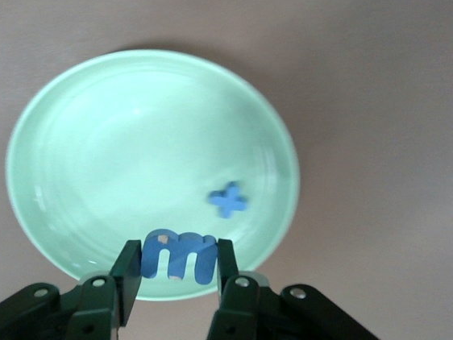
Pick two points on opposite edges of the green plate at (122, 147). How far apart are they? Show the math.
Actual size ≈ 19.1 cm
Edges: (6, 169), (295, 154)
Size in the image = √((295 - 6)² + (169 - 154)²) = 289 px
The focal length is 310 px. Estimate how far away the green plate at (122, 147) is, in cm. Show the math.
Distance = focal length × actual size / size in the image = 310 × 19.1 / 289 = 20.5 cm
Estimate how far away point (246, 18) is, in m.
0.200
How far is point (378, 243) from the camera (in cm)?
27.6
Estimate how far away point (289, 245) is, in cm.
27.4
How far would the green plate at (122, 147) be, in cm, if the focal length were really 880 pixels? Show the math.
Distance = focal length × actual size / size in the image = 880 × 19.1 / 289 = 58.2 cm
